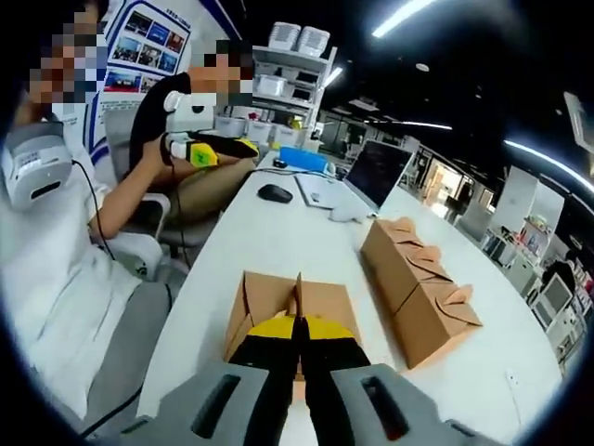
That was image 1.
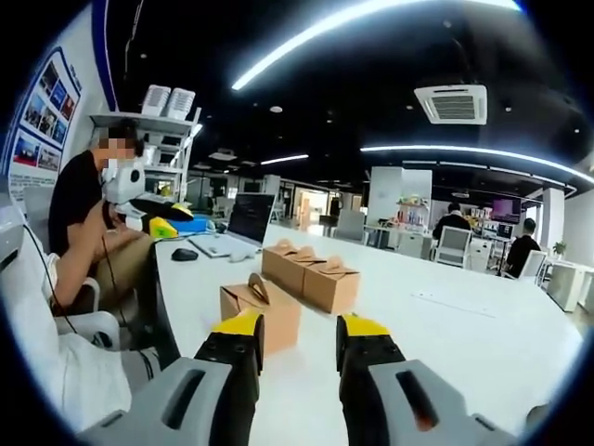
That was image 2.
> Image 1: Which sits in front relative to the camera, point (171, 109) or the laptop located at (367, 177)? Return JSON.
{"estimate": "point (171, 109)"}
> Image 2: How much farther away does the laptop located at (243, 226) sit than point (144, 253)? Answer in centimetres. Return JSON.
{"estimate_cm": 33.1}
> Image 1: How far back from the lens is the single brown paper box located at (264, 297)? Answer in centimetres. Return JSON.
{"estimate_cm": 13.6}
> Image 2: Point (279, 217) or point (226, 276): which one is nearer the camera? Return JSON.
{"estimate": "point (226, 276)"}
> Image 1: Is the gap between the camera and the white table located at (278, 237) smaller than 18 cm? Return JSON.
{"estimate": false}
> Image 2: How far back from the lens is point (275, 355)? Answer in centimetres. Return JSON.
{"estimate_cm": 24.7}
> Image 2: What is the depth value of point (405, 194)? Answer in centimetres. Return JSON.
{"estimate_cm": 381.2}
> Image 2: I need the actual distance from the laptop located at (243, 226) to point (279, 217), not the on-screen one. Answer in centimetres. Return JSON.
{"estimate_cm": 447.9}
